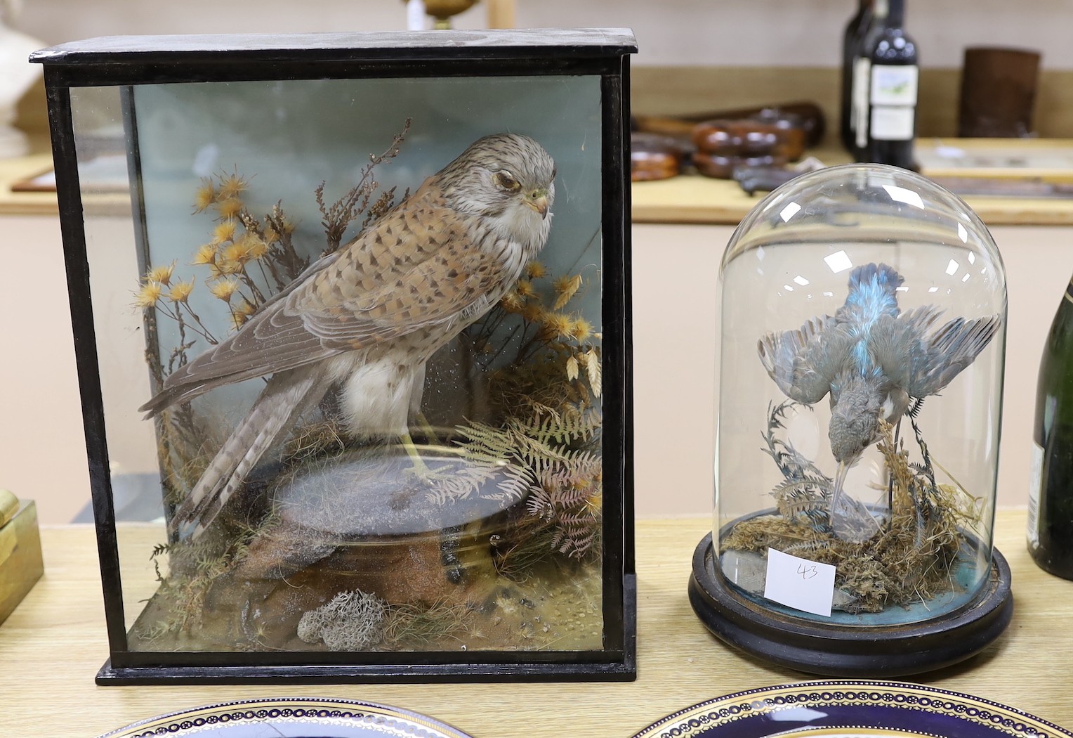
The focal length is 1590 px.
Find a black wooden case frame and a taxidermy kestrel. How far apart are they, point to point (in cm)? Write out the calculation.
Black wooden case frame: at (364, 67), depth ~ 89.1 cm
Taxidermy kestrel: at (375, 311), depth ~ 93.3 cm
Gap across the image ~ 13.5 cm
Depth gap = 93.3 - 89.1 = 4.2 cm
Total distance = sqrt(gap across the image**2 + depth gap**2) = sqrt(13.5**2 + 4.2**2) = 14.1 cm
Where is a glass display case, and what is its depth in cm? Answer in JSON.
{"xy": [355, 351], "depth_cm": 93.9}
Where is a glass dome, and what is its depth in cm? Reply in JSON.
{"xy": [859, 400], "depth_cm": 95.3}
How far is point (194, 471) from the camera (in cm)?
97.7
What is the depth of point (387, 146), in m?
0.92
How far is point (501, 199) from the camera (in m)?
0.92
